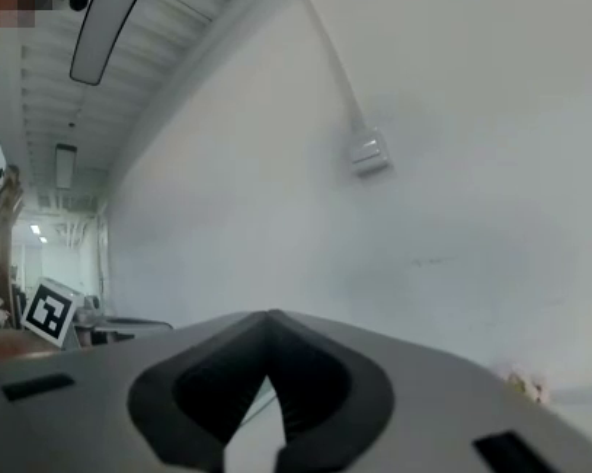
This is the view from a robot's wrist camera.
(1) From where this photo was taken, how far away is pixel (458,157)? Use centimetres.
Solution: About 40.2 cm from the camera.
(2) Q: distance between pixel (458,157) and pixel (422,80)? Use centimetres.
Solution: Close to 20.5 cm.
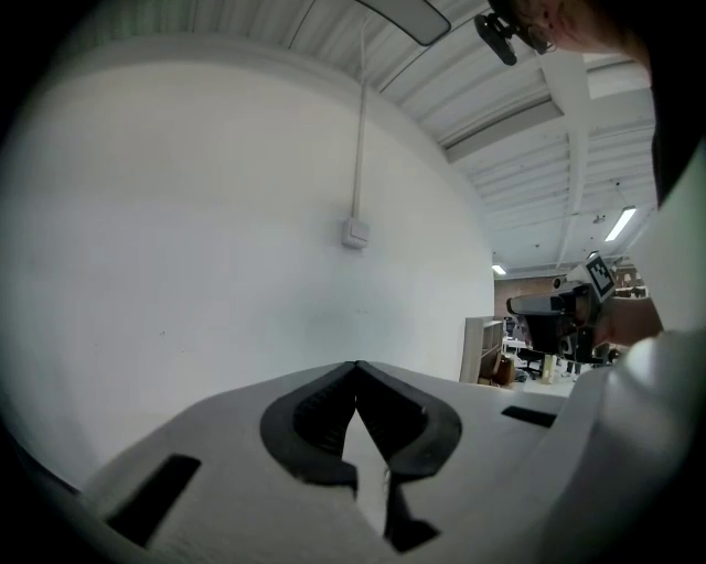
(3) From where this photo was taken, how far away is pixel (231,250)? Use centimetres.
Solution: About 38.1 cm from the camera.
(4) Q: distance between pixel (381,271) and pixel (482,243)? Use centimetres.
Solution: Close to 164.0 cm.
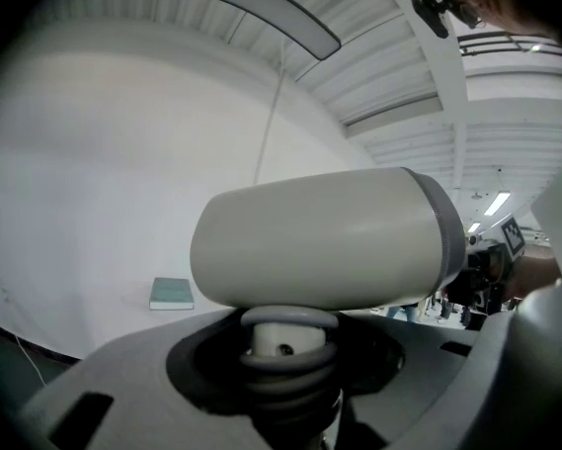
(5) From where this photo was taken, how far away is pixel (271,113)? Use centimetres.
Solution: About 106.2 cm from the camera.
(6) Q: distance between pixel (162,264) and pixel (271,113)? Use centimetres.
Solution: Close to 130.9 cm.
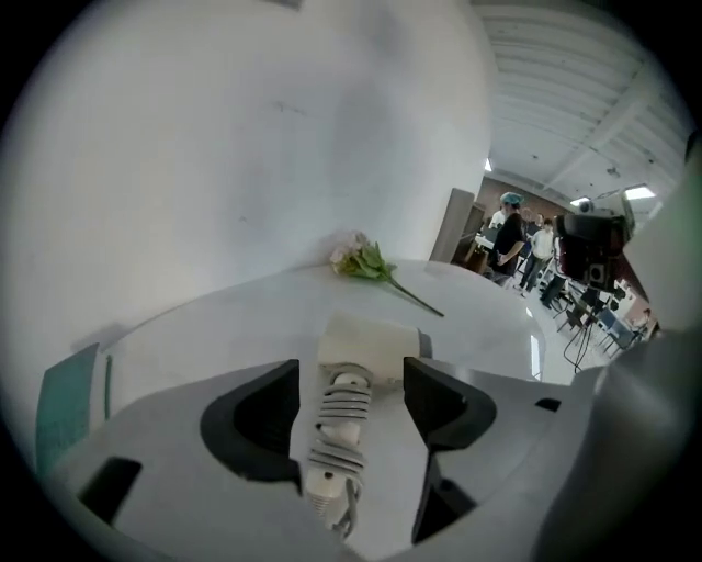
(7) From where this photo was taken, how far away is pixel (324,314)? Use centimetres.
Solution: About 26.8 cm from the camera.
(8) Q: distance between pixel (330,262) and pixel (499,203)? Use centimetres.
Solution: Close to 642.0 cm.
